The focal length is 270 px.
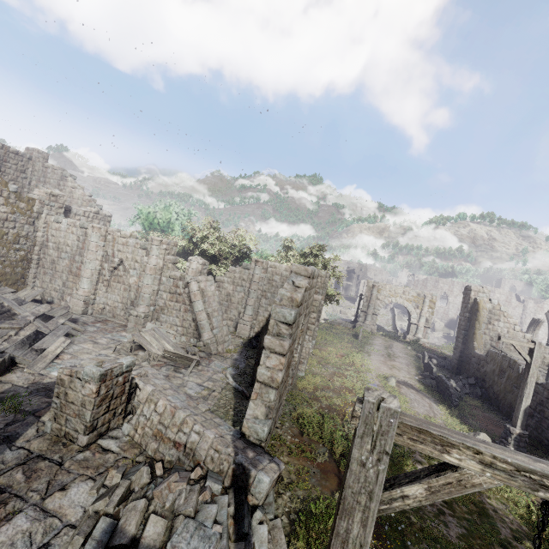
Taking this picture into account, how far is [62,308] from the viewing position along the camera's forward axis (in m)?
15.3

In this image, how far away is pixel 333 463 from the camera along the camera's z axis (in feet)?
28.2

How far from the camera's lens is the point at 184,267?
27.2 m

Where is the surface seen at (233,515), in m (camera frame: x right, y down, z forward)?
(-0.84, 4.97, 5.65)

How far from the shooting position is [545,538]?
7.15 m

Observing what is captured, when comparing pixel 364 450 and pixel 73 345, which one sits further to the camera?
pixel 73 345

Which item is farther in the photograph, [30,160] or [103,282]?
[30,160]

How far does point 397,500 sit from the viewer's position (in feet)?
7.18

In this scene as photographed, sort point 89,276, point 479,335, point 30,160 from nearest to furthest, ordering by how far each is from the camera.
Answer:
point 89,276 < point 479,335 < point 30,160

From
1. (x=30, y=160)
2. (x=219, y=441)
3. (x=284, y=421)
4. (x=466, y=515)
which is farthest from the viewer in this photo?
(x=30, y=160)

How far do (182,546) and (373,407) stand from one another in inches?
191

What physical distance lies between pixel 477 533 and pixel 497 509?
1.68 meters

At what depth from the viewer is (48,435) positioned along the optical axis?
7.41m

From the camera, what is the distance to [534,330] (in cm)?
2945

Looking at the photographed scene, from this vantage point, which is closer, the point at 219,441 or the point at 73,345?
the point at 219,441

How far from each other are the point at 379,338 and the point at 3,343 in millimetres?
28937

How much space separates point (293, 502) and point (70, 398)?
6.34 m

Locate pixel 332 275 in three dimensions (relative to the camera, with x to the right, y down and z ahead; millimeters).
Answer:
(5824, 129, 27609)

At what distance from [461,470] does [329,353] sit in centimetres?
1884

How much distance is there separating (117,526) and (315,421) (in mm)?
6628

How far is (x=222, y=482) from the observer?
257 inches

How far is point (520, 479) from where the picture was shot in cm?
195

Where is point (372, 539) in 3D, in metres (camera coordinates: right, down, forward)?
(2.26, 6.10, 6.30)
